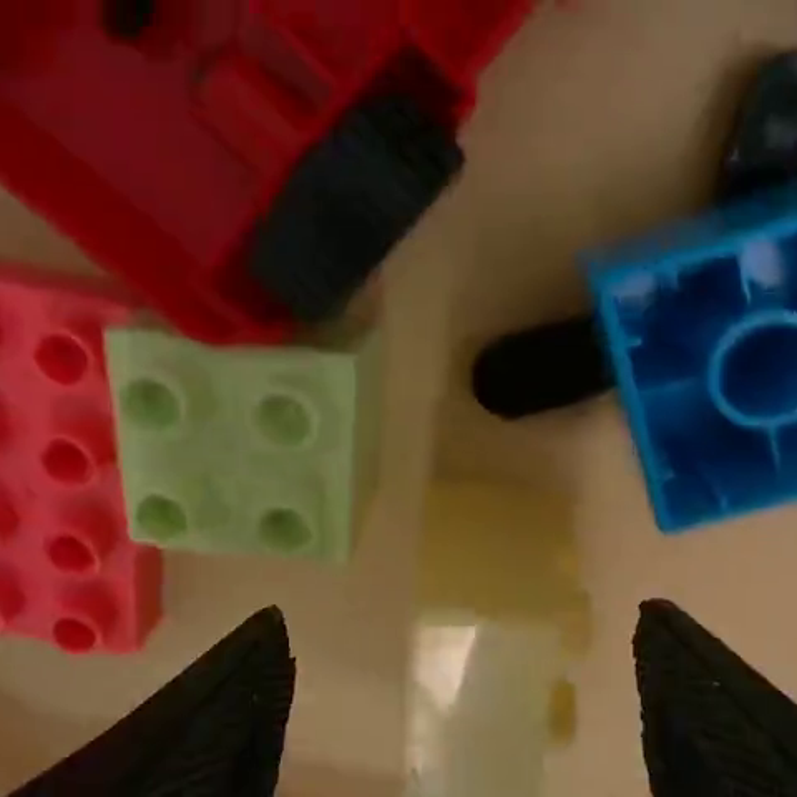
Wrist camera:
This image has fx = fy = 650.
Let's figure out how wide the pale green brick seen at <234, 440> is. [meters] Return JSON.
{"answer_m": 0.032}

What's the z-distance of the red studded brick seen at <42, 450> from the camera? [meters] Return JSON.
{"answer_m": 0.098}

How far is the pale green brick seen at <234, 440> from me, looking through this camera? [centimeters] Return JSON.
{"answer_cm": 8.7}

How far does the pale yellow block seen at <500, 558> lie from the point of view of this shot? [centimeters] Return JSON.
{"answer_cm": 9.1}

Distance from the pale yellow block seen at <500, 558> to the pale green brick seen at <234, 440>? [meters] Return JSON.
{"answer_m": 0.040}

